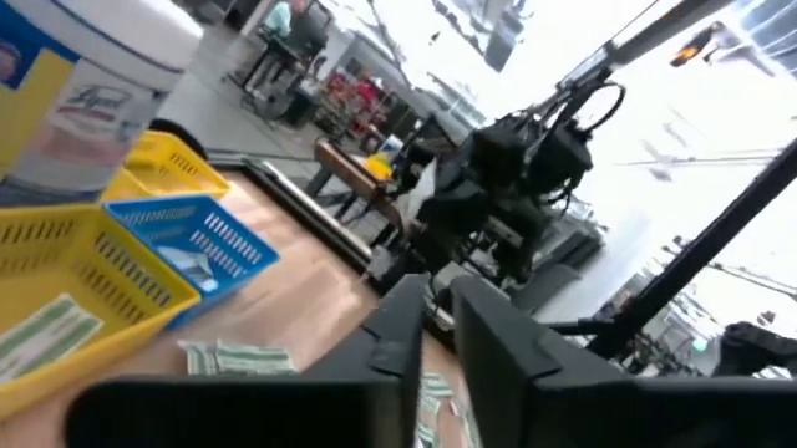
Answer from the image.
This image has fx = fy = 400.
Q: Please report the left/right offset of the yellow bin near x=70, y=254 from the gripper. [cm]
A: I'd say 26.5 cm left.
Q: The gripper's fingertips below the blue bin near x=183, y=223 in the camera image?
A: Yes.
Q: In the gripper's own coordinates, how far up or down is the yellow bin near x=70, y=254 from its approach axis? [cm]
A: Move 6.9 cm down.
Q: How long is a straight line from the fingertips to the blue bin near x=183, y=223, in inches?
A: approx 16.4 in
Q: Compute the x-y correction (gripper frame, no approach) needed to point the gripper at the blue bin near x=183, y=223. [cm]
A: Shift 25.0 cm left and 9.0 cm down.
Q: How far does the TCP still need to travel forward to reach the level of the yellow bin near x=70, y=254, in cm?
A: Approx. 18.4 cm.
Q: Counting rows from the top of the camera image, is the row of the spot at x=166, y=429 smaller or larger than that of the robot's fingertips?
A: The row number is larger for the spot at x=166, y=429.
